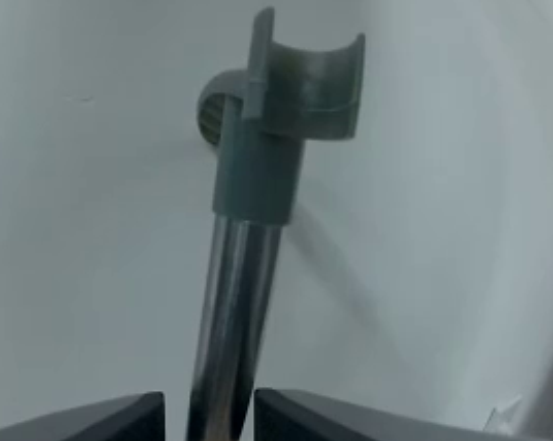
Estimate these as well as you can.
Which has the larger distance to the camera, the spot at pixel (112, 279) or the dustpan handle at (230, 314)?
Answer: the spot at pixel (112, 279)
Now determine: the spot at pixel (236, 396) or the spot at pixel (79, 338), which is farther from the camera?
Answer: the spot at pixel (79, 338)
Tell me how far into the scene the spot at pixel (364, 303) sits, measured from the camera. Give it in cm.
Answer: 21.2 cm
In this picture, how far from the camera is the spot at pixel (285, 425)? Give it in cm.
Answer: 7.7 cm
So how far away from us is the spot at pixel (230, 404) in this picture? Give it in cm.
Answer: 7.8 cm
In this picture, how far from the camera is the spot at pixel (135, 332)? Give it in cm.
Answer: 14.6 cm
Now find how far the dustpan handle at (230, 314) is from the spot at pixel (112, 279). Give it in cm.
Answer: 9.5 cm
